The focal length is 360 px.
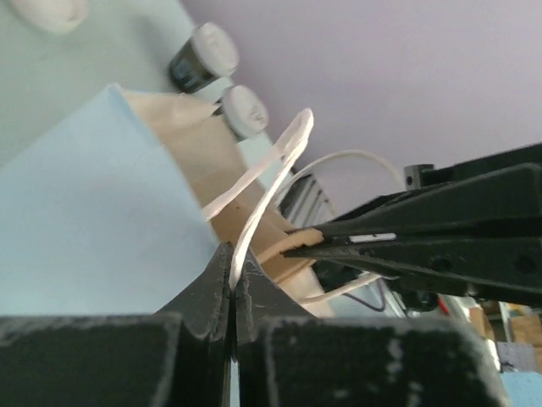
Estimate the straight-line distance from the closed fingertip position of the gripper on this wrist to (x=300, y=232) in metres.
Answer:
0.054

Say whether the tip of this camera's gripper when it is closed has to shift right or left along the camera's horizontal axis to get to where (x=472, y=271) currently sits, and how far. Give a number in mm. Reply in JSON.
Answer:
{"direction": "right", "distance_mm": 105}

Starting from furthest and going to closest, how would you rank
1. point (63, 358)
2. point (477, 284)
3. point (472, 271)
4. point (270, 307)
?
point (477, 284) > point (472, 271) > point (270, 307) > point (63, 358)

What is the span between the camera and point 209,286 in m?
0.094

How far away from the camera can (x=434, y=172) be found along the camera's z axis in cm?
23.0

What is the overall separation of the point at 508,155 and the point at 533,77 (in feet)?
2.013

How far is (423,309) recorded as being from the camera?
42.33 inches

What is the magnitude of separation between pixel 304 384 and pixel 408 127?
804mm

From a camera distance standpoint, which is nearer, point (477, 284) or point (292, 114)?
point (477, 284)

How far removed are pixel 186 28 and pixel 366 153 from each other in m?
0.455

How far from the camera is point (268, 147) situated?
30.88 inches

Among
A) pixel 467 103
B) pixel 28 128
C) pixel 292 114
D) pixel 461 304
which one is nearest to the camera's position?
pixel 28 128

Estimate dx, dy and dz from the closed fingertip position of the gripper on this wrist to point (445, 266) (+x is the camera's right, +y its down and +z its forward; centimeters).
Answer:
(9.6, 1.1, 2.9)

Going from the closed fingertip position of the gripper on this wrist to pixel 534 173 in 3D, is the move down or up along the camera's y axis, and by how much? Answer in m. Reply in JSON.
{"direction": "up", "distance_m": 0.030}

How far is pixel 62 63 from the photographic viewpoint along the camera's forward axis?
443 mm

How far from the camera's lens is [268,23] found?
0.745 meters

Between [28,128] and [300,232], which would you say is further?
[28,128]

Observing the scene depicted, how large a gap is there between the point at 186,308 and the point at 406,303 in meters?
1.113

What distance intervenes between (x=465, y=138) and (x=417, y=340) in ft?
2.653

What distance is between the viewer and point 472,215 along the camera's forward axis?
6.69 inches

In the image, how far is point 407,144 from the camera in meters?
0.785

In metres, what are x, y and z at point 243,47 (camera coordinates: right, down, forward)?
(-0.061, -0.339, 0.786)

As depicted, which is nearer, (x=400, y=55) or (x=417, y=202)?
(x=417, y=202)

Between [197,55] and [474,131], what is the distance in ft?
1.769

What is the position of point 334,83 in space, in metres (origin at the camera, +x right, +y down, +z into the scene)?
(0.128, -0.248, 0.768)

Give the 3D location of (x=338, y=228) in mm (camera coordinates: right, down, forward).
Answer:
(35, 13, 197)

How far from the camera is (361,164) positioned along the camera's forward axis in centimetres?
84.4
